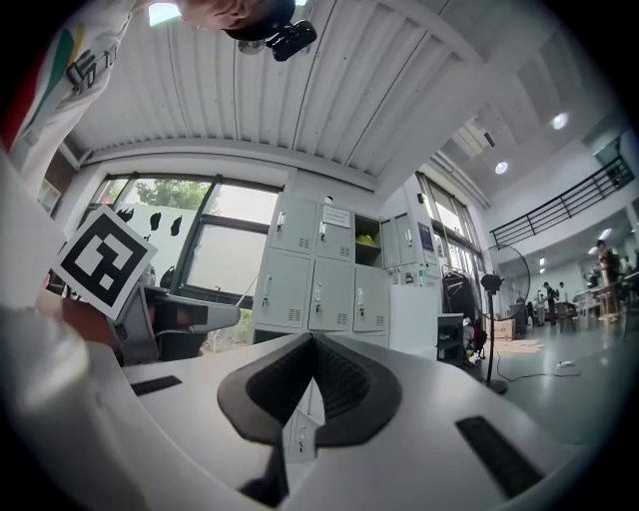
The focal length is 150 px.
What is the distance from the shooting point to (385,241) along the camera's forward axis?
112.6 cm

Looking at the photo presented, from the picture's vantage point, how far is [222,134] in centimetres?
134.5

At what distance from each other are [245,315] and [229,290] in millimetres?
300

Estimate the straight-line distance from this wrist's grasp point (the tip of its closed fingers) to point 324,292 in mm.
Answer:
790

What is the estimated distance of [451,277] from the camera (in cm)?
185.2

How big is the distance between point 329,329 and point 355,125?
1.946m

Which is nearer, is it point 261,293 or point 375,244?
point 261,293

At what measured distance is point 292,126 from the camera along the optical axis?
1347 mm

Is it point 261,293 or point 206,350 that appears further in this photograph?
point 206,350

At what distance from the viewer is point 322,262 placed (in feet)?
3.091

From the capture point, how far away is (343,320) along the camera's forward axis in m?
0.865

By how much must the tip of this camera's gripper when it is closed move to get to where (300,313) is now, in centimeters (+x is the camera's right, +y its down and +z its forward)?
(-8.3, 24.9, 70.8)

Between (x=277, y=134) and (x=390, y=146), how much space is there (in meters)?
1.352

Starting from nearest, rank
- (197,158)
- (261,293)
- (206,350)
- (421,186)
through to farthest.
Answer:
1. (261,293)
2. (206,350)
3. (197,158)
4. (421,186)

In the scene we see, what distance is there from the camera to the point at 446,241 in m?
2.689

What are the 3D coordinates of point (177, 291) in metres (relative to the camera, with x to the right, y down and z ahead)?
(-1.388, 0.319, 1.173)

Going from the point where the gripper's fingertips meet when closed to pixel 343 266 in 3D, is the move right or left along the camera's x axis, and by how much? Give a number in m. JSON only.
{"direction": "right", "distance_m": 0.189}

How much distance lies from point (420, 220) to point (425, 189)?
6.171ft

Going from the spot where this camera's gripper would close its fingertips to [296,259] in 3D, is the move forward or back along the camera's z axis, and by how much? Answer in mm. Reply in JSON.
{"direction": "forward", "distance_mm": 797}

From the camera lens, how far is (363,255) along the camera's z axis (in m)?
1.326

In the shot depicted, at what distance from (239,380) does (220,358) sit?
2.4cm

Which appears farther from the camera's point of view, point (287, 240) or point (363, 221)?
point (363, 221)

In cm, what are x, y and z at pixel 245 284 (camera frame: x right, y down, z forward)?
(-72.0, 25.3, 143.8)

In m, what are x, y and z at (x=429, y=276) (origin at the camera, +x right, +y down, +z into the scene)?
(1.599, 0.238, 1.821)

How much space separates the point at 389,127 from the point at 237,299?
7.967 ft

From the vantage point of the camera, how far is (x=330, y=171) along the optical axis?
172.2cm

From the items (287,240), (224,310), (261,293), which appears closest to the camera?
(224,310)
